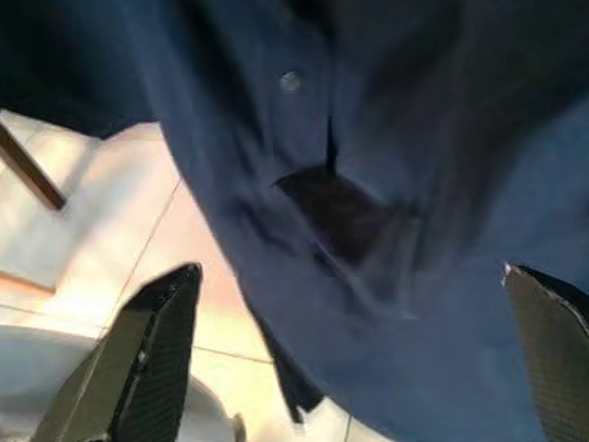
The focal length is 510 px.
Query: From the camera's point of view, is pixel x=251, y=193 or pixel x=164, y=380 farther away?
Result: pixel x=251, y=193
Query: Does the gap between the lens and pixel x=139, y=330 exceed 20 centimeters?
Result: No.
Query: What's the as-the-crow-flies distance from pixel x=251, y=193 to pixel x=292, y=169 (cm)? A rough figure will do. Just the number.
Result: 3
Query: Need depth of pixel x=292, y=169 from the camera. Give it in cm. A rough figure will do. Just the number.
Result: 22
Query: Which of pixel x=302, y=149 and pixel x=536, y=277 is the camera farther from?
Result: pixel x=302, y=149
